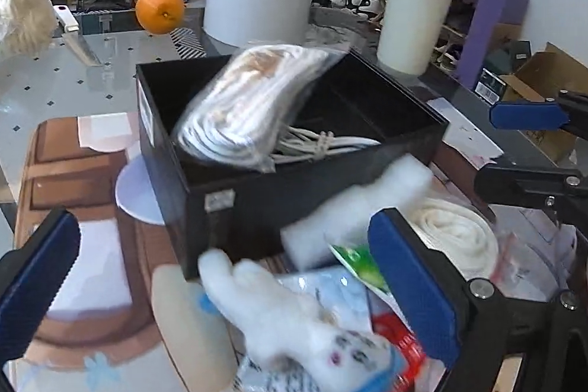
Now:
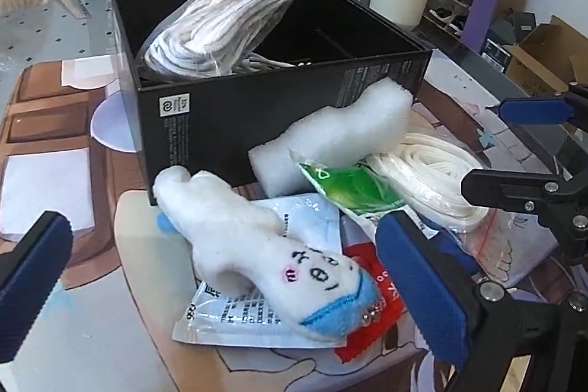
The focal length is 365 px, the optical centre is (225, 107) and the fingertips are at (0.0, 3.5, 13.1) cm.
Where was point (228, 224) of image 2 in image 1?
[279, 317]
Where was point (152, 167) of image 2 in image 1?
[191, 251]
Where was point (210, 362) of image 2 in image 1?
out of view
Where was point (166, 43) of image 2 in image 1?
[201, 126]
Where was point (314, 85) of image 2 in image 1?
[343, 167]
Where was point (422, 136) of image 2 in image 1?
[436, 200]
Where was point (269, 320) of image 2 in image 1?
[310, 390]
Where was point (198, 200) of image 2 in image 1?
[250, 297]
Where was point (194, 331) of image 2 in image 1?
out of view
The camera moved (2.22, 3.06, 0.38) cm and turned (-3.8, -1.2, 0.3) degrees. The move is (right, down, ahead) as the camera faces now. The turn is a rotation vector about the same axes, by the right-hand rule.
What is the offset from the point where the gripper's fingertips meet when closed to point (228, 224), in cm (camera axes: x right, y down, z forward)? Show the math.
Match in image 1: (279, 317)
Lens distortion: too large to triangulate
Depth by eye ~ 12.4 cm
Right of the camera = (x - centre x) * depth / focal length = (228 - 225) * 12.4 / 365 = 0.1 cm
Down from the camera = (y - centre y) * depth / focal length = (224 - 107) * 12.4 / 365 = 4.0 cm
From the fingertips = (right, down, depth) - fingertips = (0.1, 4.0, 12.4) - (0.0, 3.5, 13.1) = (0.1, 0.5, -0.7) cm
Between the fingers? yes
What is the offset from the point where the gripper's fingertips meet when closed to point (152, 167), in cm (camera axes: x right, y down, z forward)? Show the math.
Match in image 1: (191, 251)
Lens distortion: too large to triangulate
Depth by eye ~ 16.8 cm
Right of the camera = (x - centre x) * depth / focal length = (152 - 225) * 16.8 / 365 = -3.4 cm
Down from the camera = (y - centre y) * depth / focal length = (167 - 107) * 16.8 / 365 = 2.8 cm
From the fingertips = (right, down, depth) - fingertips = (-3.4, 2.8, 16.8) - (0.0, 3.5, 13.1) = (-3.4, -0.7, 3.7) cm
Between the fingers? no
